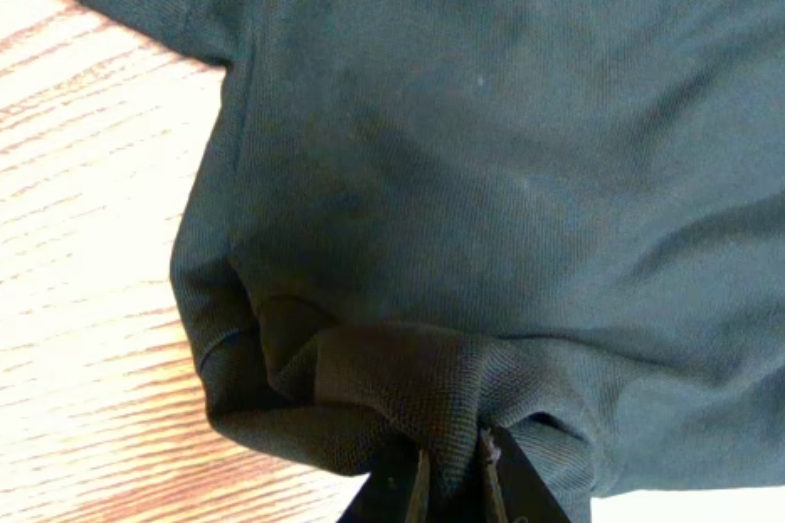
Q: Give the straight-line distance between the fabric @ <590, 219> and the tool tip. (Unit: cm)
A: 11.3 centimeters
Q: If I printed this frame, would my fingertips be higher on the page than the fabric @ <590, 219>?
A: no
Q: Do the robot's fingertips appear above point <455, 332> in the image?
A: no
